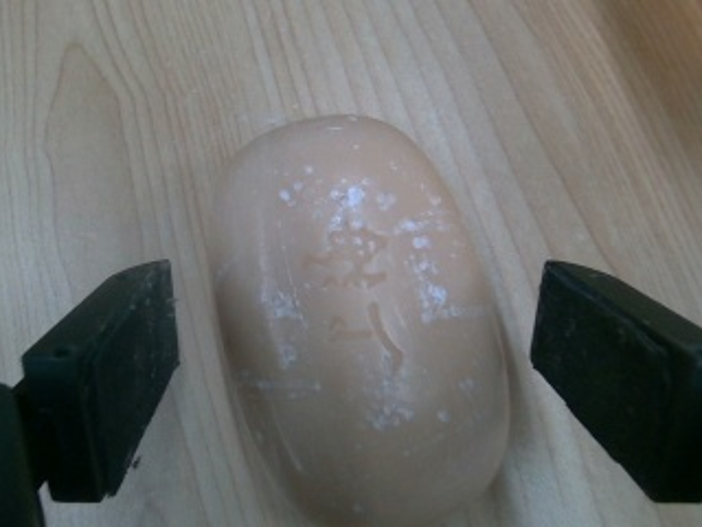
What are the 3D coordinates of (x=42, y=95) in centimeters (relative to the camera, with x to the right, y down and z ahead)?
(-8.8, -4.8, 12.9)

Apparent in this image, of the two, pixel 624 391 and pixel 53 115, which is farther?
pixel 53 115

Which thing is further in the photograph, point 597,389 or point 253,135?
point 253,135

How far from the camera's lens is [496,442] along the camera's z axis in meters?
0.08

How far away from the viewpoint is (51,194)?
0.12 m

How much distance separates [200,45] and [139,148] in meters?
0.04

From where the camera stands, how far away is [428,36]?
13.7 cm

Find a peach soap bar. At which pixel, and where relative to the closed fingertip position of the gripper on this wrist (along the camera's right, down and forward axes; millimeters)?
(363,330), offset (1, 4, -22)

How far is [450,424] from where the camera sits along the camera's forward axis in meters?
0.09

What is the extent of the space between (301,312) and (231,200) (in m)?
0.03

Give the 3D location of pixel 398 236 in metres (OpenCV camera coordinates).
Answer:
(0.009, -0.005, 0.095)

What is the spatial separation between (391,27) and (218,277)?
0.10 m

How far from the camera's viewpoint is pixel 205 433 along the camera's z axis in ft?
0.36

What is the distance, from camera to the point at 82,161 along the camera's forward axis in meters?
0.12

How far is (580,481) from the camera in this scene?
112 mm

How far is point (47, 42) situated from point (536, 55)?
0.14 m

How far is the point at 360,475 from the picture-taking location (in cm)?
8.5

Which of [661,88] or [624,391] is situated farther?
[661,88]
